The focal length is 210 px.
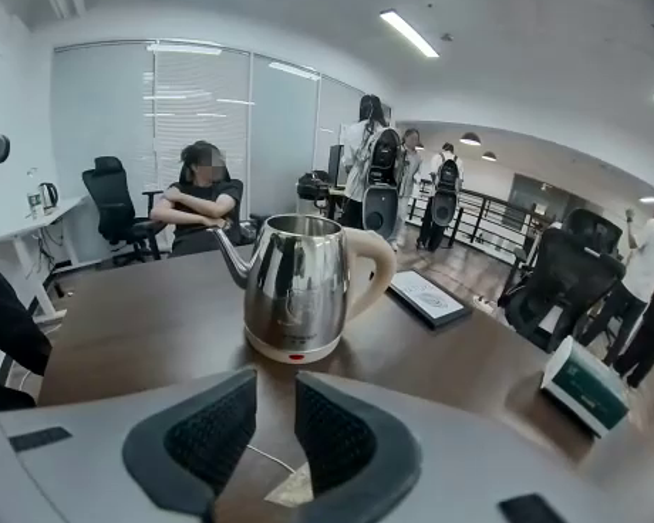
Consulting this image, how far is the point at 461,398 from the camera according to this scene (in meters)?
0.26

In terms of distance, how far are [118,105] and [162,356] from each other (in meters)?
2.67

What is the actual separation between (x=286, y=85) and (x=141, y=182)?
224.3 cm

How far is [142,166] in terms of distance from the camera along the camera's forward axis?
5.445ft

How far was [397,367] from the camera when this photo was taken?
0.30 m

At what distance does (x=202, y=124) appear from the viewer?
1.94 meters

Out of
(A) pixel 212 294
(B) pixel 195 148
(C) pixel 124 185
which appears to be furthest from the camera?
(C) pixel 124 185

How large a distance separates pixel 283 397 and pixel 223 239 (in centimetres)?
21.3

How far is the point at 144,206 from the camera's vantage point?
71.43 inches

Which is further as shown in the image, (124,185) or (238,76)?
(238,76)

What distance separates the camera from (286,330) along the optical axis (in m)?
0.25

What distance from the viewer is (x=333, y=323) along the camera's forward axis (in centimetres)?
27.8

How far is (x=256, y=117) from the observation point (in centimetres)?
234.6

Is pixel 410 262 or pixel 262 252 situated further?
pixel 410 262

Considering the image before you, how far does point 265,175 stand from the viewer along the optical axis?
2.76 meters

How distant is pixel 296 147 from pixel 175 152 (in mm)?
1666

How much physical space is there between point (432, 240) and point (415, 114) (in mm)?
2646

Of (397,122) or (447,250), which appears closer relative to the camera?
(447,250)

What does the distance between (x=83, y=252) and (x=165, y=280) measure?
2427 millimetres

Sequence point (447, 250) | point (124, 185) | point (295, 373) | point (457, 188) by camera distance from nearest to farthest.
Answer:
1. point (295, 373)
2. point (124, 185)
3. point (457, 188)
4. point (447, 250)

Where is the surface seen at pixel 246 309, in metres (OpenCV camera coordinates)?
(-0.109, 0.066, 0.276)

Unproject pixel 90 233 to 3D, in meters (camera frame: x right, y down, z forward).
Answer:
(-2.436, -0.332, 1.412)

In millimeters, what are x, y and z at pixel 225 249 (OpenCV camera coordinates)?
(-131, -17, 257)
